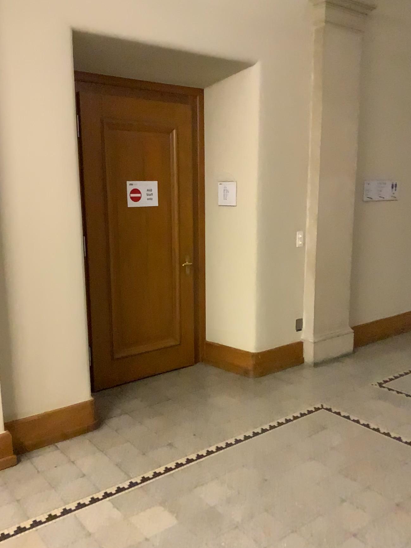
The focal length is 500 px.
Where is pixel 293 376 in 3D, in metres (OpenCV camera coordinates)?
(0.80, 0.93, 4.55)

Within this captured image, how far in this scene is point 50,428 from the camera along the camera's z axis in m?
3.35

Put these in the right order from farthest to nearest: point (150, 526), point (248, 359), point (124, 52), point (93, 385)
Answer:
point (248, 359) → point (93, 385) → point (124, 52) → point (150, 526)

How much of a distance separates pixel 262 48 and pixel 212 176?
1.13 metres

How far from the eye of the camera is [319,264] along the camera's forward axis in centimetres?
467

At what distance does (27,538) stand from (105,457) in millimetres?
795

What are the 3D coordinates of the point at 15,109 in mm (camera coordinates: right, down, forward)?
(-1119, -965, 2972)

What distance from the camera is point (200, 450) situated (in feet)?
10.7

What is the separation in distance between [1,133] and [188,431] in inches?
89.3

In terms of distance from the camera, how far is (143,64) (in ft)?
12.4

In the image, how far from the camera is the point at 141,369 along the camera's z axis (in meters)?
4.45

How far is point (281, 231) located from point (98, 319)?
1.79 meters

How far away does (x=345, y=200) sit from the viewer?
15.8ft

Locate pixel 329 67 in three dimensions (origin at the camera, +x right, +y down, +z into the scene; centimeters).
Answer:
(109, -182, 445)

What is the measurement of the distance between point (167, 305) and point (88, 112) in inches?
69.5

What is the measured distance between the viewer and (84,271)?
365 cm

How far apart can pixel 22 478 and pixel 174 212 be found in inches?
97.0

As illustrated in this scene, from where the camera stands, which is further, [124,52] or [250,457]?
[124,52]

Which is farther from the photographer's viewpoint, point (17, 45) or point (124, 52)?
point (124, 52)

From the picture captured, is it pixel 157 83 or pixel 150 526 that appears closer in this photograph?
pixel 150 526

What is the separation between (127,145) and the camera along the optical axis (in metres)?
4.09

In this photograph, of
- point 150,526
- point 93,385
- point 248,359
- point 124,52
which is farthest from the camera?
point 248,359

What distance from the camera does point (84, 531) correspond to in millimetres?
2474
